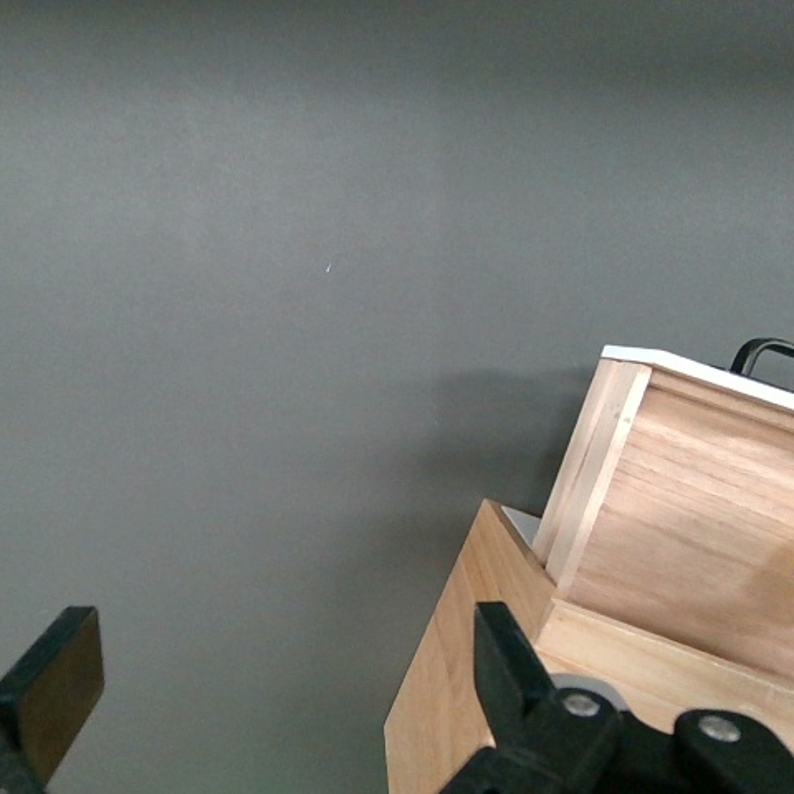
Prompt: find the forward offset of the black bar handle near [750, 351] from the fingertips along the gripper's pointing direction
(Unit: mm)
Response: Estimated 263 millimetres.

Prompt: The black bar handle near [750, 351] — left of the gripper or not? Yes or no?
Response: No.

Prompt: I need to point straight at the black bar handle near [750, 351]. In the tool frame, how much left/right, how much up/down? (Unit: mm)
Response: The gripper should go 287 millimetres to the right and 74 millimetres up.

